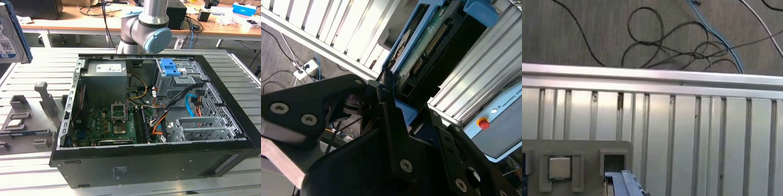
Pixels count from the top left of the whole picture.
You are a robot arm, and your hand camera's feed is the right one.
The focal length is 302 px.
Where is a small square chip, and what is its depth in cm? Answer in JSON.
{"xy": [558, 167], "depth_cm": 44.0}
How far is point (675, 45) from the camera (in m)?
1.32
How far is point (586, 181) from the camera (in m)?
0.45
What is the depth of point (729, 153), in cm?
46.3
